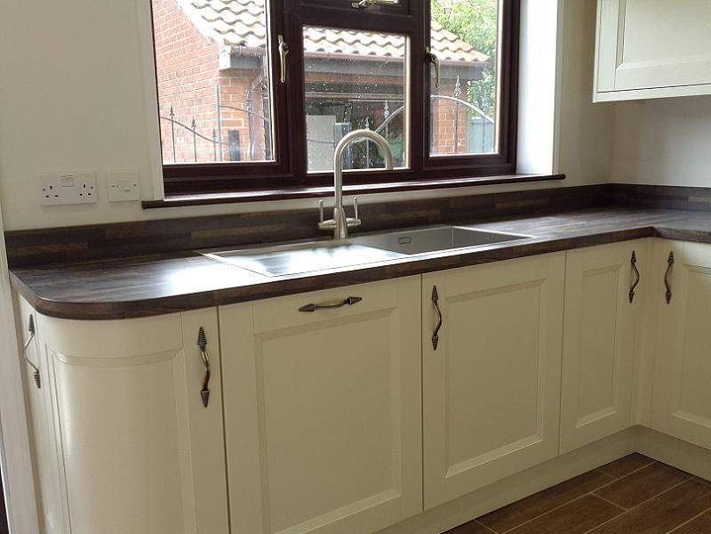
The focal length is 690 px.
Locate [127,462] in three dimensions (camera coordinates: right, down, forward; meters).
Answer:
(-0.50, 0.43, 1.53)

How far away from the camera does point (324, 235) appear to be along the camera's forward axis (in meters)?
2.36

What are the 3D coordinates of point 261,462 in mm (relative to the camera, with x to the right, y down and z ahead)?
(-230, 478, 1701)

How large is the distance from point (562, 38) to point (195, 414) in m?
2.21

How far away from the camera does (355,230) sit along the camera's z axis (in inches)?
95.1

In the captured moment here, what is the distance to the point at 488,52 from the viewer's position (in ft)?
9.86

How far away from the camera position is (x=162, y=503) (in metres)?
1.57

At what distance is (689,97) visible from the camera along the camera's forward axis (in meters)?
2.89

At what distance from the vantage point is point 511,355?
7.07 feet

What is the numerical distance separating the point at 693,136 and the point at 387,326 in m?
1.81

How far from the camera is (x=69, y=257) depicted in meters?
1.94

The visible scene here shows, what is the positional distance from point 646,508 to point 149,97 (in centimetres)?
203

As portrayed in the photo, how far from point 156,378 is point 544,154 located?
2.07 meters

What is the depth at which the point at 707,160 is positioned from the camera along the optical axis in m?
2.86

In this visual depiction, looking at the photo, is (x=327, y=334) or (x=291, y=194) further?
(x=291, y=194)

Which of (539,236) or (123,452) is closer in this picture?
(123,452)

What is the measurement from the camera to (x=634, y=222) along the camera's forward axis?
2584 millimetres

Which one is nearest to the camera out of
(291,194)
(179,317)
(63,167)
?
(179,317)

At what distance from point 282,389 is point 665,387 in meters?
1.52

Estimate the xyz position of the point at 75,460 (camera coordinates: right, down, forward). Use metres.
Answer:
(-0.63, 0.43, 1.56)

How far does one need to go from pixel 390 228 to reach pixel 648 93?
1106 millimetres

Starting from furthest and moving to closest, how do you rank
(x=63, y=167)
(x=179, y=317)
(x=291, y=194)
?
1. (x=291, y=194)
2. (x=63, y=167)
3. (x=179, y=317)

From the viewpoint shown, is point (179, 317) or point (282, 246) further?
point (282, 246)
